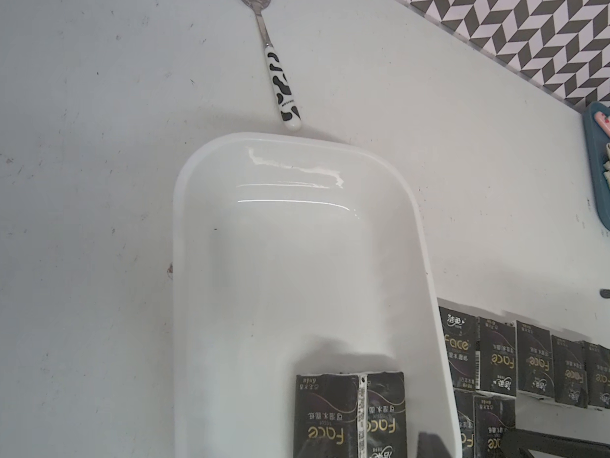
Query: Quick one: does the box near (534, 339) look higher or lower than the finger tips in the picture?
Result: higher
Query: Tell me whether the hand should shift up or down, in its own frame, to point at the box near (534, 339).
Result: down
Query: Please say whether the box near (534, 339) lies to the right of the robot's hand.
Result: yes
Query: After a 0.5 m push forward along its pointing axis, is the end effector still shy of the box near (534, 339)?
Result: no
